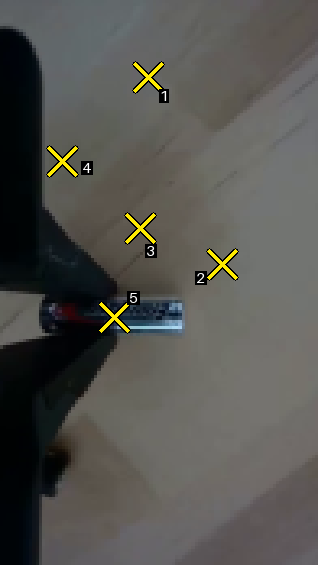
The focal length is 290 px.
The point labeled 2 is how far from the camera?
From the viewpoint of this photo, the point labeled 2 is 10.3 centimetres away.

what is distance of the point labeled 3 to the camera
The point labeled 3 is at a depth of 10.5 centimetres.

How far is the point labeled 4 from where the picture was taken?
Along the camera's viewing axis, the point labeled 4 is 10.7 centimetres out.

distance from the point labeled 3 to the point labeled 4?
The direct distance between the point labeled 3 and the point labeled 4 works out to 3.8 centimetres.

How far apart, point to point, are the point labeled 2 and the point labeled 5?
The 3D distance between the point labeled 2 and the point labeled 5 comes to 4.2 centimetres.

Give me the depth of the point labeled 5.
From the viewpoint of this photo, the point labeled 5 is 8.8 centimetres away.

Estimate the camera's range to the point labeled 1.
The camera is separated from the point labeled 1 by 10.1 centimetres.

